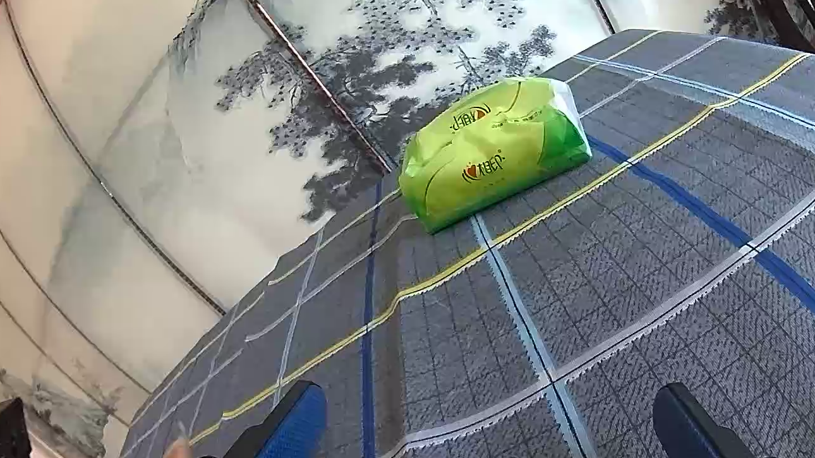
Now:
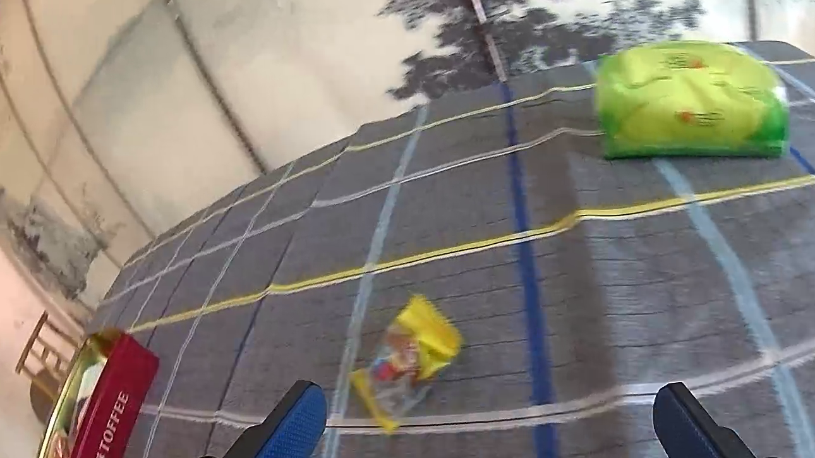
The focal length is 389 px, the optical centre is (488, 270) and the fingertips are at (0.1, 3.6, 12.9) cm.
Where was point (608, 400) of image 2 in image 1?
[401, 449]
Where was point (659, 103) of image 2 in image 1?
[446, 170]
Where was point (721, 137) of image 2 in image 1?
[513, 173]
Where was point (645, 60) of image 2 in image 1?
[438, 131]
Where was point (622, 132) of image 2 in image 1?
[429, 208]
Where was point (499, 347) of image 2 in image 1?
[347, 423]
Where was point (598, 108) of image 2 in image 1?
[405, 195]
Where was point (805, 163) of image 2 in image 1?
[616, 154]
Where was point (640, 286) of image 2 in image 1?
[436, 345]
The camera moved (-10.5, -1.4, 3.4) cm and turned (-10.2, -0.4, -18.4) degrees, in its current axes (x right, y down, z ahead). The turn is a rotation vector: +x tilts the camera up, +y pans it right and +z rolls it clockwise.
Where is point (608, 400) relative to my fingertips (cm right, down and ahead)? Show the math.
Same point in image 1: (401, 449)
Lens distortion: too large to triangulate
Estimated depth ~ 14.0 cm
Right of the camera ~ 4.7 cm
Down from the camera ~ 5.1 cm
Offset = (right, down, depth) - fingertips = (4.7, 5.1, 14.0) - (0.1, 3.6, 12.9) = (4.6, 1.5, 1.1) cm
Between the fingers? maybe
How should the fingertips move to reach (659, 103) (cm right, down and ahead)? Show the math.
Same point in image 1: (446, 170)
Lens distortion: too large to triangulate
Estimated depth ~ 21.4 cm
Right of the camera ~ 10.9 cm
Down from the camera ~ -10.6 cm
Offset = (right, down, depth) - fingertips = (10.9, -10.6, 21.4) - (0.1, 3.6, 12.9) = (10.8, -14.2, 8.5) cm
Between the fingers? no
